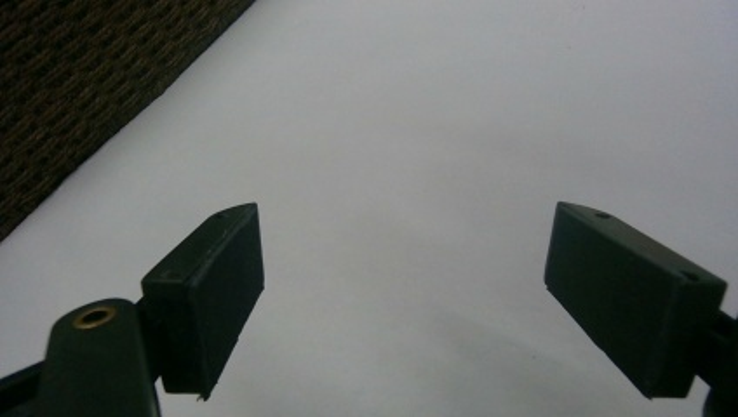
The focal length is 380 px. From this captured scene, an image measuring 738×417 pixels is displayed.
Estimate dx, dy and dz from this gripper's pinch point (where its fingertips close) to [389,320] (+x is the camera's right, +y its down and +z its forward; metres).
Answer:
(0.000, 0.044, 0.058)

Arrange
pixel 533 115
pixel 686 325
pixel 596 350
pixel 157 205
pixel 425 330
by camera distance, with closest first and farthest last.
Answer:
1. pixel 686 325
2. pixel 596 350
3. pixel 425 330
4. pixel 533 115
5. pixel 157 205

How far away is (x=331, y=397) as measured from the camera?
16.0cm

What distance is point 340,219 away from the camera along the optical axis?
0.209 meters

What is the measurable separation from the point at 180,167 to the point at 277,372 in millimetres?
181

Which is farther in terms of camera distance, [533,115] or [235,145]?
[235,145]

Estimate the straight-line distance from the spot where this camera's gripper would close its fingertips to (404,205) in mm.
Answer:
88

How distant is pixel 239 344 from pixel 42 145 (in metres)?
0.258

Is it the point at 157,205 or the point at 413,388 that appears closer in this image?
the point at 413,388

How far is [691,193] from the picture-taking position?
0.519ft

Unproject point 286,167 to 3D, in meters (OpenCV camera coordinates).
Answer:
(-0.053, -0.026, 0.244)

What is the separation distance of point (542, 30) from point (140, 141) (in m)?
0.320

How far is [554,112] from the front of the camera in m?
0.202

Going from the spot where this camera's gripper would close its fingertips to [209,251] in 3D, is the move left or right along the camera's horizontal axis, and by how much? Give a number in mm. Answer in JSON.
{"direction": "left", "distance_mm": 40}

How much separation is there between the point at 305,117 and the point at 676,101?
0.694 ft

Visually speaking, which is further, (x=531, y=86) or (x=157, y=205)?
(x=157, y=205)

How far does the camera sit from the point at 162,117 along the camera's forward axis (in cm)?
33.0

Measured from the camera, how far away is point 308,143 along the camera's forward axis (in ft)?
0.819

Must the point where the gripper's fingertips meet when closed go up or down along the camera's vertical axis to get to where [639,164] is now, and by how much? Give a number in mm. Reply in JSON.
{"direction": "up", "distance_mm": 27}

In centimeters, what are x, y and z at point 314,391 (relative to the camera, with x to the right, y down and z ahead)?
(-2.4, 8.0, 16.4)

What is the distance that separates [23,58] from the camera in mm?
279

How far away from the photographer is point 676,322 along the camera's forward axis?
0.205ft

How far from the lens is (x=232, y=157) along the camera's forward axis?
26.8 centimetres

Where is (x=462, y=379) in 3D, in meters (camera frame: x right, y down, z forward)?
(0.037, 0.068, 0.148)

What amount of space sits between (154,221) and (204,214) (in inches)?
1.68

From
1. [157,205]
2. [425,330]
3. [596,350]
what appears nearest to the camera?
[596,350]

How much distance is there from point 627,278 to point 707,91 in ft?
0.567
